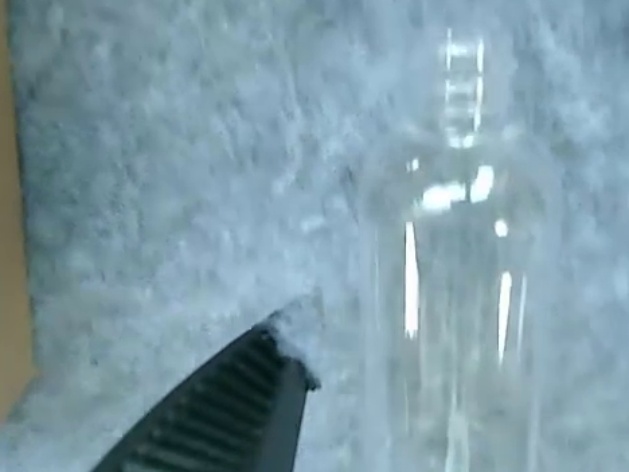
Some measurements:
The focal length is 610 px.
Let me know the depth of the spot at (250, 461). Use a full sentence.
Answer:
The spot at (250, 461) lies at roughly 0.090 m from the camera.
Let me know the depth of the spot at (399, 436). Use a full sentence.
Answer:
The spot at (399, 436) lies at roughly 0.183 m from the camera.
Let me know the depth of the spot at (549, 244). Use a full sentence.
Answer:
The spot at (549, 244) lies at roughly 0.147 m from the camera.
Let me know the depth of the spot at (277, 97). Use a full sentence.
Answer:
The spot at (277, 97) lies at roughly 0.137 m from the camera.
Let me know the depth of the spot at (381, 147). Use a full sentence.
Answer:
The spot at (381, 147) lies at roughly 0.140 m from the camera.
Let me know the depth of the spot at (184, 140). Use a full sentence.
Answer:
The spot at (184, 140) lies at roughly 0.145 m from the camera.
